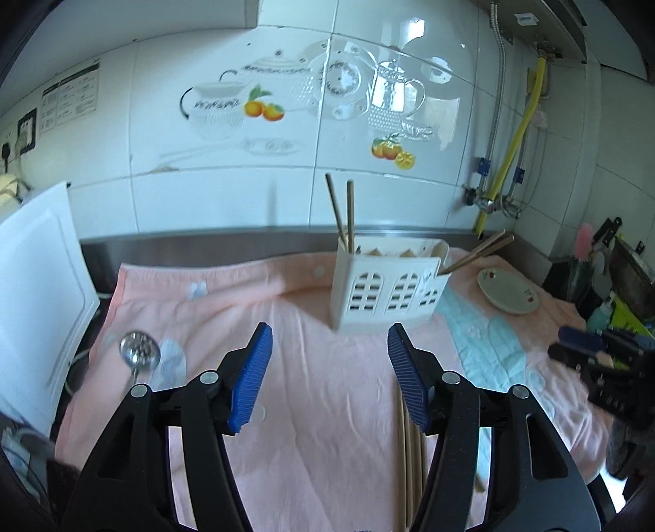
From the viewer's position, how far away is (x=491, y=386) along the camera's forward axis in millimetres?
308

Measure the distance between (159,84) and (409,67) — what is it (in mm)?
431

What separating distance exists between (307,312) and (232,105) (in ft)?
1.20

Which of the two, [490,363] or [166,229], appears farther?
[166,229]

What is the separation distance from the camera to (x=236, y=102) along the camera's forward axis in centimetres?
31.2

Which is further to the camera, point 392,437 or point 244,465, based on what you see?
point 392,437

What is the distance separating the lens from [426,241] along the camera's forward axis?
1.343 feet

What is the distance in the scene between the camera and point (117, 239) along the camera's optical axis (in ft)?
1.12

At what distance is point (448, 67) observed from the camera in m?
0.35

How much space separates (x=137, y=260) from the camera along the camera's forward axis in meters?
0.37

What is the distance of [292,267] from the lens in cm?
44.2

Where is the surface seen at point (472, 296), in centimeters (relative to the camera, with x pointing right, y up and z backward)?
(33.6, -7.4, -52.7)

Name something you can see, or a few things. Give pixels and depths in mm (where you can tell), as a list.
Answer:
- white board [37, 286]
- white utensil caddy [389, 282]: 354 mm
- metal slotted spoon [137, 354]: 254 mm
- pink towel [287, 327]: 388 mm
- small white plate [508, 292]: 534 mm

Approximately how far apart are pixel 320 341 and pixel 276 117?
0.36 meters

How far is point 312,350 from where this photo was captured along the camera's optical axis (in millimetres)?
356

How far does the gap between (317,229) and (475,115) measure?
44.5cm

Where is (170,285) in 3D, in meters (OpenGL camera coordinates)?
(-0.288, -0.037, -0.390)
